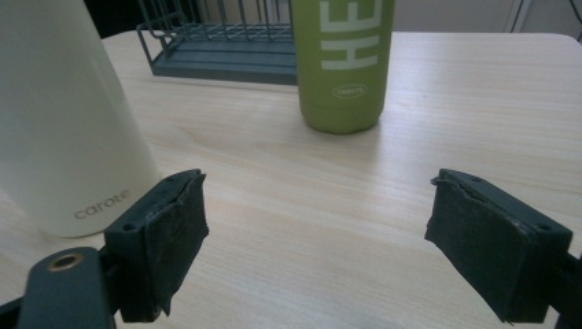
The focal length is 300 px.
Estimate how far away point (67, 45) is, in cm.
13.6
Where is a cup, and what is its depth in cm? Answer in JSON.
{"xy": [342, 28], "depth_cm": 18.9}
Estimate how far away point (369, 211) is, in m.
0.17
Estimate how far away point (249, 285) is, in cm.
14.3
